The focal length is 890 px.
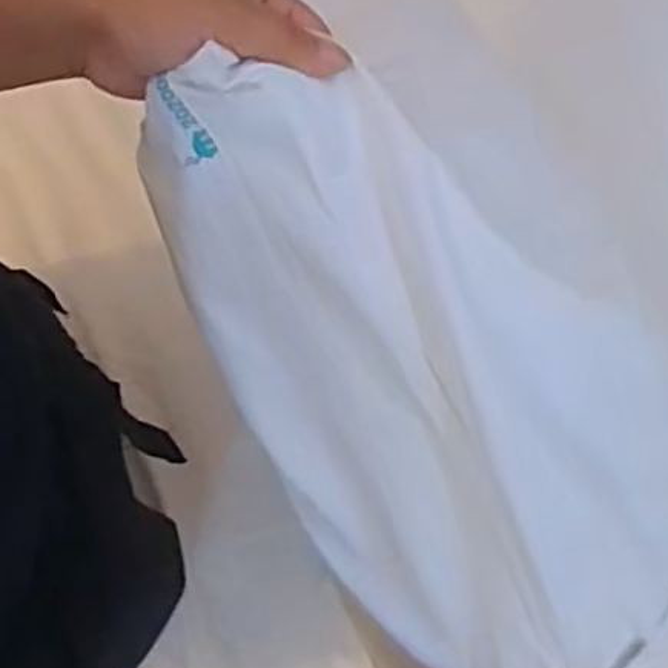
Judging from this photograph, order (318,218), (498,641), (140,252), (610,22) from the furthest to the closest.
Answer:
(610,22)
(140,252)
(498,641)
(318,218)

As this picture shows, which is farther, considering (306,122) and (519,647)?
(519,647)

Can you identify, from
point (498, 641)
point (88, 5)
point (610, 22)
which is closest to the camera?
point (88, 5)

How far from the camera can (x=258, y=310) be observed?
447 millimetres

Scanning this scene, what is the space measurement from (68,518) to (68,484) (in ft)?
0.06

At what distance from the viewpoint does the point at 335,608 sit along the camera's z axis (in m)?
0.77

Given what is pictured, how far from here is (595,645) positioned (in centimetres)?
54.5

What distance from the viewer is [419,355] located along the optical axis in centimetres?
45.0

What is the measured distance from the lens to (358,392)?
0.48 metres

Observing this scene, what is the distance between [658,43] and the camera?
0.94 m

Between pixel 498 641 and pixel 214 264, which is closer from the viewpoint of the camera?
pixel 214 264

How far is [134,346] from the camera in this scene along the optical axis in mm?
799

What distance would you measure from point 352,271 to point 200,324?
0.284 ft

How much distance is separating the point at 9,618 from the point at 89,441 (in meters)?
0.12

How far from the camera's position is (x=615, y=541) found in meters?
0.54

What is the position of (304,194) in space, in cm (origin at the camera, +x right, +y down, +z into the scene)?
(-1.4, -6.6, 41.8)

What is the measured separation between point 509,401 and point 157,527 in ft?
0.84

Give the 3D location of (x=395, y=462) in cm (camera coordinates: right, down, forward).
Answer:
(3.4, 7.2, 49.9)

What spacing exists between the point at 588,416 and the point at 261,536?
0.36 metres

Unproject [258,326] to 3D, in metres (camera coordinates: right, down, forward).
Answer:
(-0.038, -0.004, 0.452)

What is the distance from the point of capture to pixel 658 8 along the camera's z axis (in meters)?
0.93

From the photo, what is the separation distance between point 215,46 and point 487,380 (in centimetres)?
27.1

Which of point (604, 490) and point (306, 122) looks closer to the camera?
point (306, 122)
